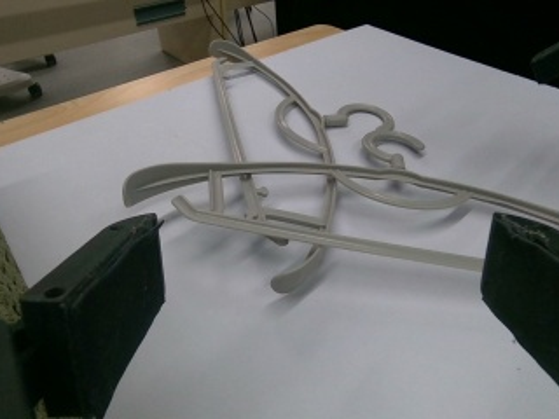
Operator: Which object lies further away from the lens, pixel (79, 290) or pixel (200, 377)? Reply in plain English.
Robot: My answer is pixel (200, 377).
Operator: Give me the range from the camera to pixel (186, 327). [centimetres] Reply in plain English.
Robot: Approximately 24.1cm.
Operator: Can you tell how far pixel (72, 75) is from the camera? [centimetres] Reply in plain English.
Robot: That's 179.2cm.
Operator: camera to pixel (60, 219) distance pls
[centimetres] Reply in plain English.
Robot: The depth is 30.8cm.
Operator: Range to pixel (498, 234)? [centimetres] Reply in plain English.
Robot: Roughly 8.8cm.
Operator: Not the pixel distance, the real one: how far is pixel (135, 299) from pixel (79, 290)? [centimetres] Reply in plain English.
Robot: 1.9cm or so.
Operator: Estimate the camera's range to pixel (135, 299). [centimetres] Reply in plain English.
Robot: That's 8.2cm.
